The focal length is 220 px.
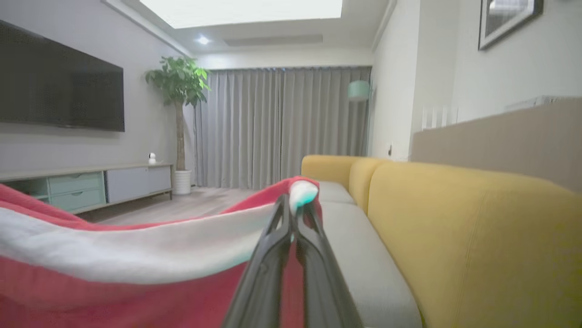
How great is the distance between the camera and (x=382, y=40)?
9.248 ft

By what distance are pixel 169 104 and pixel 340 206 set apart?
3087mm

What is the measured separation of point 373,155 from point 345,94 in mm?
1230

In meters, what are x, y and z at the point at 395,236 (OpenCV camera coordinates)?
(0.437, 0.224, 0.934)

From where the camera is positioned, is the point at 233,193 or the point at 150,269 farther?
the point at 233,193

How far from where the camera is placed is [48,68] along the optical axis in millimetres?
1747

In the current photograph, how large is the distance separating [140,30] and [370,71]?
3.26m

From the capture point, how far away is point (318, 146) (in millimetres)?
3740

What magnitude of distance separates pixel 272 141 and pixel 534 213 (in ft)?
11.74

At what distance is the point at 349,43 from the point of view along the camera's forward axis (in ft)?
11.34

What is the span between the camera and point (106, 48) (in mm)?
2315

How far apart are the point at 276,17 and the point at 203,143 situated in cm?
233.9

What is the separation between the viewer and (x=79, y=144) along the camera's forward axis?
6.978 ft

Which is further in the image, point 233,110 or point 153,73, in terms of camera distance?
point 233,110

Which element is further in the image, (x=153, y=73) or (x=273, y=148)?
(x=273, y=148)

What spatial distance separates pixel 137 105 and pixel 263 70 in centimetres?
197.5

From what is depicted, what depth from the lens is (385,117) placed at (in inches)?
99.48

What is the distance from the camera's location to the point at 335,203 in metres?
1.58

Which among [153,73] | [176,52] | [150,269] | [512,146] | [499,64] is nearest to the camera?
[150,269]

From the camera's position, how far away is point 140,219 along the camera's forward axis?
2195mm

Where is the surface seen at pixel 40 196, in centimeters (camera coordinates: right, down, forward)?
(-189.1, 10.4, 159.9)

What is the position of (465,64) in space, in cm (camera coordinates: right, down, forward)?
(119.8, -81.0, 149.6)

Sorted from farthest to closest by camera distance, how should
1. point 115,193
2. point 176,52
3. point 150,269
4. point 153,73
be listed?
point 176,52 → point 153,73 → point 115,193 → point 150,269
